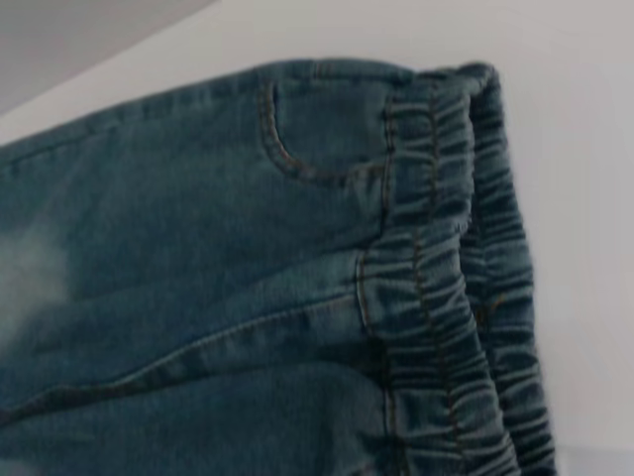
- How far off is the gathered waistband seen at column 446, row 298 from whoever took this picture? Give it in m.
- ~0.260 m
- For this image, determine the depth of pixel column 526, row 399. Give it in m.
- ~0.247 m
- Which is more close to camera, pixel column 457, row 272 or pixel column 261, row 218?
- pixel column 457, row 272
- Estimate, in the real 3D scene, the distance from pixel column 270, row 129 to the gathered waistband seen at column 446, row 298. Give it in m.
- ~0.153 m
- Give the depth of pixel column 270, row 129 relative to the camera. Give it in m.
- ~0.351 m
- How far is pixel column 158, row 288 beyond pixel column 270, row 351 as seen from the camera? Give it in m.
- ~0.048 m
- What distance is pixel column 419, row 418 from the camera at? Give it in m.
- ~0.249 m
